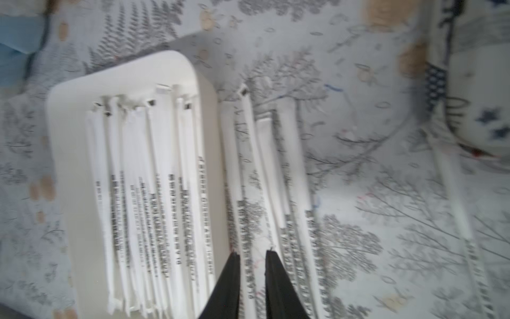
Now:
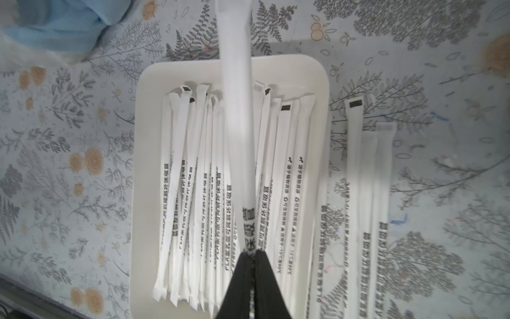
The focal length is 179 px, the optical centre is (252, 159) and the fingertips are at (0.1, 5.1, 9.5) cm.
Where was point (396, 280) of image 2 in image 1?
[320, 267]
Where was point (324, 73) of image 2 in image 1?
[190, 65]
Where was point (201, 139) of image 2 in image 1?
[122, 152]
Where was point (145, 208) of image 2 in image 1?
[82, 227]
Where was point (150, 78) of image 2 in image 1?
[60, 99]
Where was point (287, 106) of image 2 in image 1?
[188, 105]
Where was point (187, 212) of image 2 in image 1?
[122, 226]
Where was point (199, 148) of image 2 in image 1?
[123, 161]
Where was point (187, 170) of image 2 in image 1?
[116, 185]
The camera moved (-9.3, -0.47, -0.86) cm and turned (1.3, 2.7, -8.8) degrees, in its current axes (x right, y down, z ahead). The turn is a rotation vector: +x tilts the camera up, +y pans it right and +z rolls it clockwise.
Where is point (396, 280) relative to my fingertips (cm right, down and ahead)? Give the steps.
Same point in image 1: (320, 267)
Lens distortion: small
Without the rotation = (320, 267) rotated by (-1.3, -2.7, 8.8) degrees = (294, 280)
Shift in x = 294 - 396 = -102 px
Pixels from centre = 294 - 252 = 42 px
Depth = (focal length * move right - pixels from centre * move ahead) / shift = (179 * (-9.3) - 42 * (-0.86)) / (-102) = (-1664.7 - (-36.12)) / (-102) = -1628.58 / (-102) = 16.0 cm
Right of the camera ~ 13.0 cm
Down from the camera ~ 10.1 cm
Offset = (right, down, depth) - fingertips = (13.0, 10.1, 16.0) - (0.1, 5.1, 9.5) = (12.9, 5.0, 6.5) cm
Would closing now pinch that exact spot? no
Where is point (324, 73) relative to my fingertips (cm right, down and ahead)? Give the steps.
Same point in image 1: (190, 65)
Lens distortion: small
Without the rotation = (190, 65) rotated by (-1.3, -2.7, 8.8) degrees = (196, 60)
Shift in x = 196 - 324 = -128 px
Pixels from centre = 196 - 252 = -56 px
Depth = (focal length * move right - pixels from centre * move ahead) / shift = (179 * (-9.3) - (-56) * (-0.86)) / (-128) = (-1664.7 - 48.16) / (-128) = -1712.86 / (-128) = 13.4 cm
Right of the camera ~ 5.4 cm
Down from the camera ~ -6.0 cm
Offset = (right, down, depth) - fingertips = (5.4, -6.0, 13.4) - (0.1, 5.1, 9.5) = (5.3, -11.1, 3.9) cm
Would closing now pinch that exact spot? no
